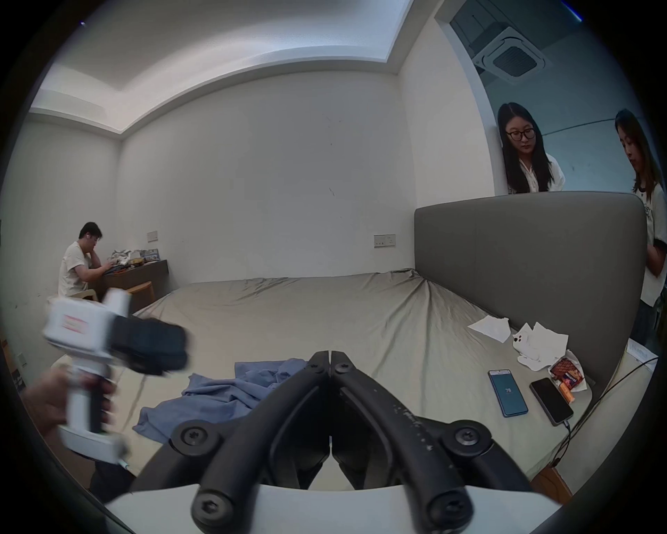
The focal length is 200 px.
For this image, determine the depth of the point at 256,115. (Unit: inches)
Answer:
Somewhere near 49.2 inches.
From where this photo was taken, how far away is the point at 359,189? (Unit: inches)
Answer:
About 55.9 inches from the camera.
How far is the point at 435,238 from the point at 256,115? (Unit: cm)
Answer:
Approximately 169.3 centimeters.
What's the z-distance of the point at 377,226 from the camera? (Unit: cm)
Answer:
It's about 148.1 centimeters away.
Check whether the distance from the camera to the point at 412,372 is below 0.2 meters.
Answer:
no
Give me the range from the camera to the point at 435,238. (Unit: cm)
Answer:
The camera is 114.5 centimeters from the point at 435,238.
